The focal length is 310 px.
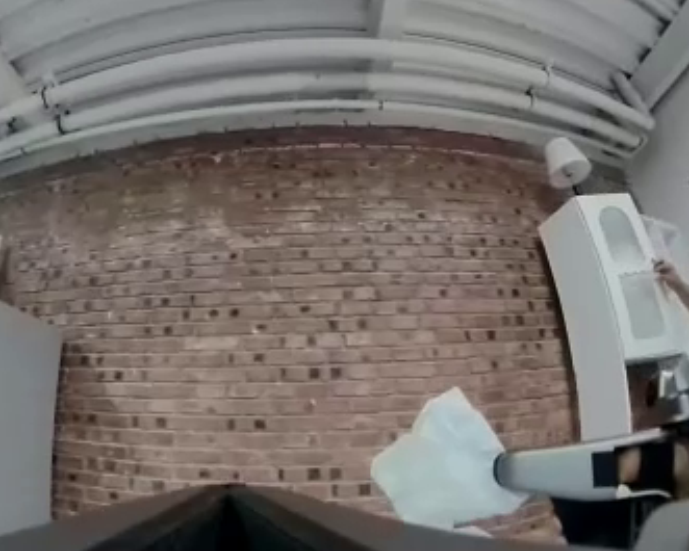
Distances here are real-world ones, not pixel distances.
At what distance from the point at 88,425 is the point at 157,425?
0.285 meters

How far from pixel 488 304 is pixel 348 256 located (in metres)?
0.614

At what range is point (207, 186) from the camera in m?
1.318

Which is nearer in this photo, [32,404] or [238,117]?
[32,404]

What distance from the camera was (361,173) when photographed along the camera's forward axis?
1511 millimetres

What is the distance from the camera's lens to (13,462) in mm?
456

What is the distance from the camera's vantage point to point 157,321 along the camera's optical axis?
39.92 inches

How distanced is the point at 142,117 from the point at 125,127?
9.3cm

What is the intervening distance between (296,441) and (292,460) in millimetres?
66

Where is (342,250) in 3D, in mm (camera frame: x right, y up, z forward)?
(-7, 100, 1310)

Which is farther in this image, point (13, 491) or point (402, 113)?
point (402, 113)

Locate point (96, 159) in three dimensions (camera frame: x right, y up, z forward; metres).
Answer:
(-1.214, 0.688, 1.283)

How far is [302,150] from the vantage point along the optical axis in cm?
151.0

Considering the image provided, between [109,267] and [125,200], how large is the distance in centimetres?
35.4

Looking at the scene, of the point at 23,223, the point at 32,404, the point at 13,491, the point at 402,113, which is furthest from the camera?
the point at 402,113

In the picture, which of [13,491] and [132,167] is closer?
[13,491]

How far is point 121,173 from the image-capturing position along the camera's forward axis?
4.161 ft

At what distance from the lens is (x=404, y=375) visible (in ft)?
3.775

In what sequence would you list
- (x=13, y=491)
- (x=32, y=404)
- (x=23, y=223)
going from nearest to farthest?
(x=13, y=491) < (x=32, y=404) < (x=23, y=223)

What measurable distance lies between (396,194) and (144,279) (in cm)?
115.5

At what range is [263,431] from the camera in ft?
3.113

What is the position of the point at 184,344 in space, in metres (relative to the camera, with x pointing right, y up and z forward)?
(-0.565, -0.241, 1.004)

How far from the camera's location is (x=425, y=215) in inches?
58.42
